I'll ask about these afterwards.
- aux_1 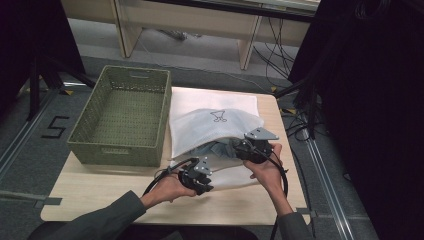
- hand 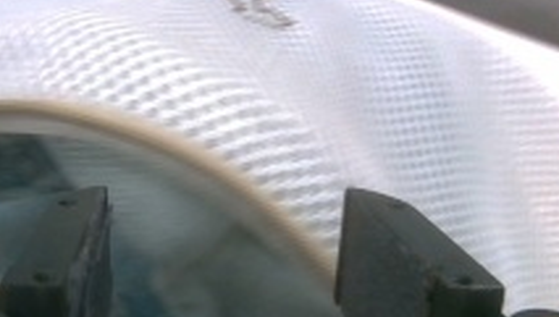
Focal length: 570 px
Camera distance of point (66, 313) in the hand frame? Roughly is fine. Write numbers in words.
sixty-eight millimetres
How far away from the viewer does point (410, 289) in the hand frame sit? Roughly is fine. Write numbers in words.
eighty-one millimetres
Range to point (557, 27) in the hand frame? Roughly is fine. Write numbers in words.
two thousand four hundred ten millimetres
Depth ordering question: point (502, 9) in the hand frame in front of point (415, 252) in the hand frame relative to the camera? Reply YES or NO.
NO
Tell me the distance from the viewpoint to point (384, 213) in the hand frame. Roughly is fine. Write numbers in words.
ninety-four millimetres
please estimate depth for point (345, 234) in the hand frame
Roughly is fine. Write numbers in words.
one hundred two millimetres
